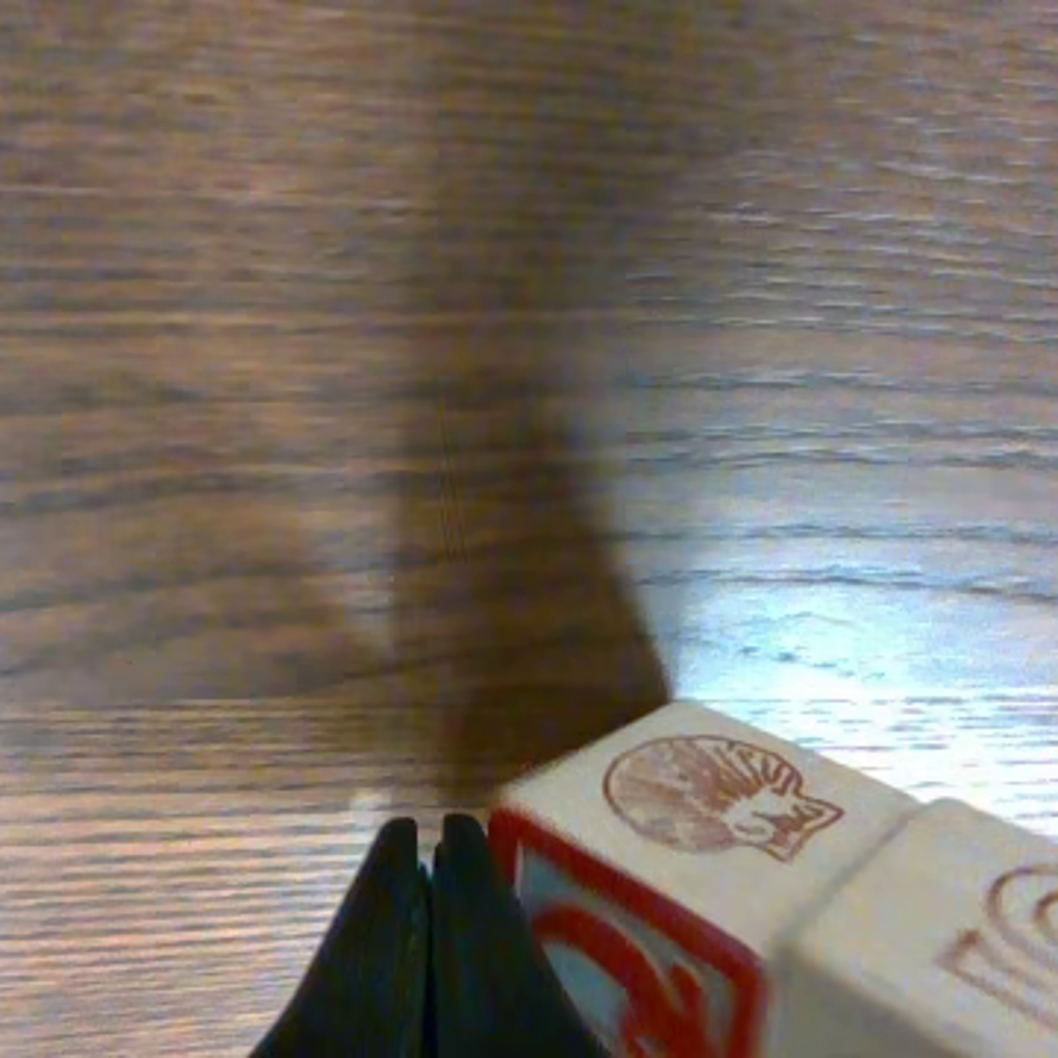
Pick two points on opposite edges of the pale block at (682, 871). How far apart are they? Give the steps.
Real size ≈ 2.7 cm
Edge pixels: (537, 774), (778, 936)
Size in the image = √((778 − 537)² + (936 − 774)²) = 290 px
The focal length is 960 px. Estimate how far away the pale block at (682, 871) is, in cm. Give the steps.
Depth = focal length × real size / size in the image = 960 × 2.7 / 290 = 8.9 cm
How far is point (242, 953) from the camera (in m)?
0.107
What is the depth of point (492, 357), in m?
0.094
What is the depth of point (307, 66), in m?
0.082
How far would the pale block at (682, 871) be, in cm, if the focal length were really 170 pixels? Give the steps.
Depth = focal length × real size / size in the image = 170 × 2.7 / 290 = 1.6 cm
